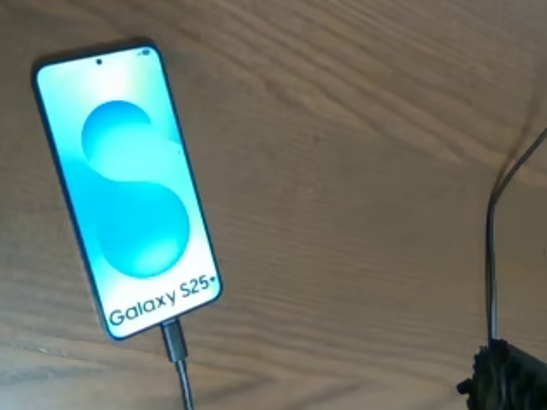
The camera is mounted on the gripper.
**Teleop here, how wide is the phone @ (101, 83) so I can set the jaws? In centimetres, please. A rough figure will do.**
about 7 cm

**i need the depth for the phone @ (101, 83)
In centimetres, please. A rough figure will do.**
about 31 cm

